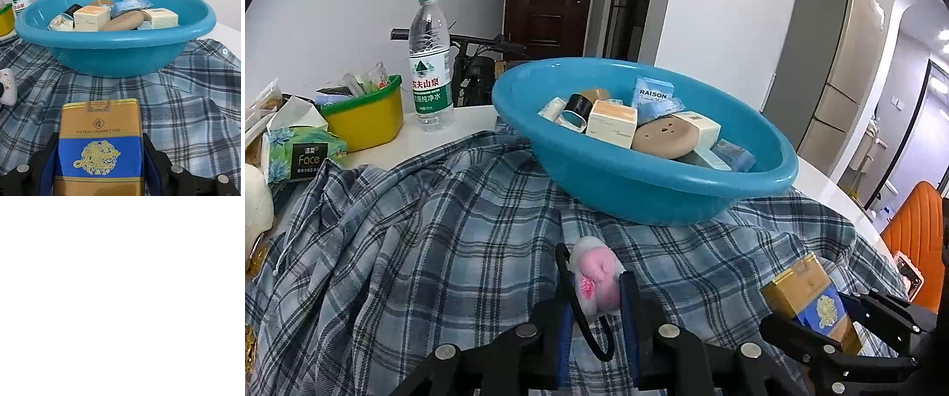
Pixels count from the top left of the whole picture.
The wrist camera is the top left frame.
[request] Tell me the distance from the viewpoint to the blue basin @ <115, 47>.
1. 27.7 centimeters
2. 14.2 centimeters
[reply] 2. 14.2 centimeters
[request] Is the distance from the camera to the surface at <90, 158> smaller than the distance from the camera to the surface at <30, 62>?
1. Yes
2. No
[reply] 1. Yes
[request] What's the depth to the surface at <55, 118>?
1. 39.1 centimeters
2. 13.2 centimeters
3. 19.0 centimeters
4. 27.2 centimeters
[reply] 3. 19.0 centimeters
